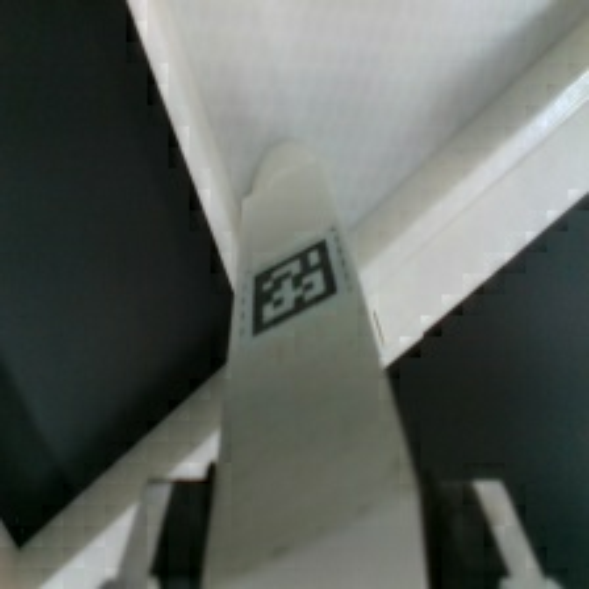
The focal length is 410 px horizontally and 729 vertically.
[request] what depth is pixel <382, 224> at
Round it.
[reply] 0.17 m.
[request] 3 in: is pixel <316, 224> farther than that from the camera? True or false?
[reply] True.
